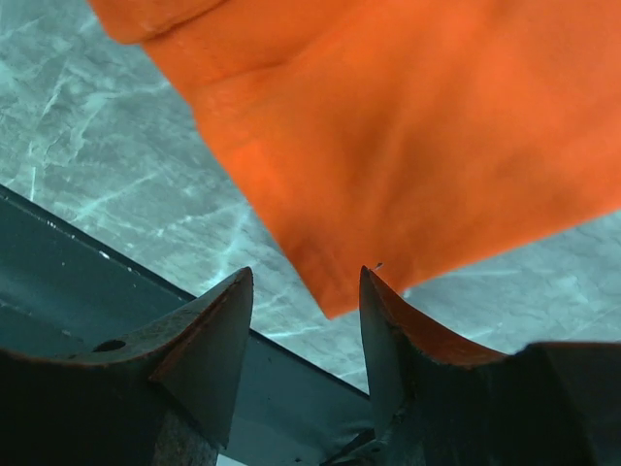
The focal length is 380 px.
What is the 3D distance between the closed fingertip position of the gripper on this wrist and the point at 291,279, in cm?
4.0

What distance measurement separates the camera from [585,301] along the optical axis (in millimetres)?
191

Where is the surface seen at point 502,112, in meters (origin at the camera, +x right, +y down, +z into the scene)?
(0.068, -0.044, 0.141)

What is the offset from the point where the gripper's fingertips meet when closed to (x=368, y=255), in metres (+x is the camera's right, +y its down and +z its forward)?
(0.029, -0.007, 0.029)

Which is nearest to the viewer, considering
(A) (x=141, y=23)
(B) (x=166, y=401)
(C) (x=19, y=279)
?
(B) (x=166, y=401)

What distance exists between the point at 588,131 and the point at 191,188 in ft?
0.523

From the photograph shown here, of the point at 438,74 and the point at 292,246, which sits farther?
the point at 292,246

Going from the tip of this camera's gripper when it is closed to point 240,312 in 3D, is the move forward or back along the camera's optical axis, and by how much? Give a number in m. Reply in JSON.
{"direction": "back", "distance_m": 0.025}

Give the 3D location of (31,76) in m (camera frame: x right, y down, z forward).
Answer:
(-0.106, -0.057, 0.140)

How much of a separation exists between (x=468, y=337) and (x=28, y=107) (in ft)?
0.752

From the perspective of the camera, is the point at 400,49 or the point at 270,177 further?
the point at 270,177

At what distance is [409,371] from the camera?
0.215 ft

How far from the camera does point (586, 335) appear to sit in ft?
0.669

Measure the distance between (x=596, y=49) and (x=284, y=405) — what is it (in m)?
0.236

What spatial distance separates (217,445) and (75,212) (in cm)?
12.8

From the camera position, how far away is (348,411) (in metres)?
0.246

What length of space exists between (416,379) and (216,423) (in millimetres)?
62

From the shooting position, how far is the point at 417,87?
0.451 ft

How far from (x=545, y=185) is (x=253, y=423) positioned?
0.725 ft

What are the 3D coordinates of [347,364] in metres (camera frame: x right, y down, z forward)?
(0.017, 0.078, 0.222)

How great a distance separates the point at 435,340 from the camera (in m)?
0.080

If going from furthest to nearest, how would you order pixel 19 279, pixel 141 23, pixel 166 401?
pixel 19 279 → pixel 141 23 → pixel 166 401

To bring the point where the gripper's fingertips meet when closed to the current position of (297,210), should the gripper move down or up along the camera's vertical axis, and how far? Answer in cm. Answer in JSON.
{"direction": "up", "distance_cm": 2.8}

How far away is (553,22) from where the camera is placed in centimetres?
12.4

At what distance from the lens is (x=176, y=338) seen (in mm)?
81

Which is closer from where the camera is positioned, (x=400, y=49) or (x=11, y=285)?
(x=400, y=49)

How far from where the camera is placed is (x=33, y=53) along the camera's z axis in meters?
0.136
